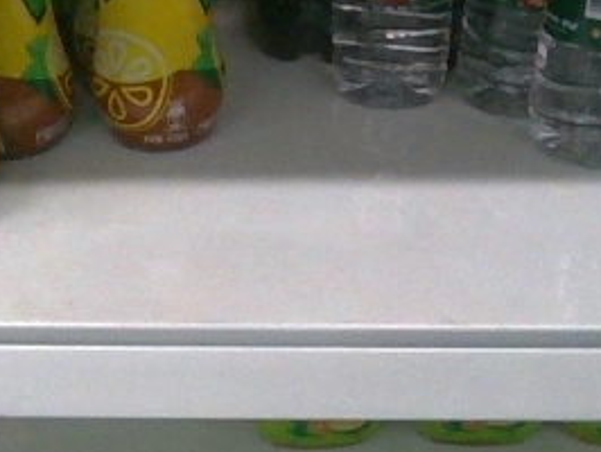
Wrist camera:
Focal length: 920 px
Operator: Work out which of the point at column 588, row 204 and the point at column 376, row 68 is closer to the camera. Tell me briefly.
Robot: The point at column 588, row 204 is in front.
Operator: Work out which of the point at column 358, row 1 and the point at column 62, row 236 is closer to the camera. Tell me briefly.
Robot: The point at column 62, row 236 is in front.
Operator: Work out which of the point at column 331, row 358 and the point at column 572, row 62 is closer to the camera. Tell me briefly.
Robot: The point at column 331, row 358 is in front.
